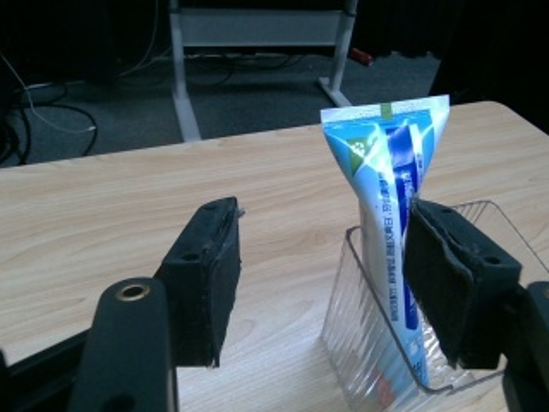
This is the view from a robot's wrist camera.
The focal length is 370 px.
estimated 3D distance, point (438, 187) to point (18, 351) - 16.4 inches.
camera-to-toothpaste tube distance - 6.4 inches.
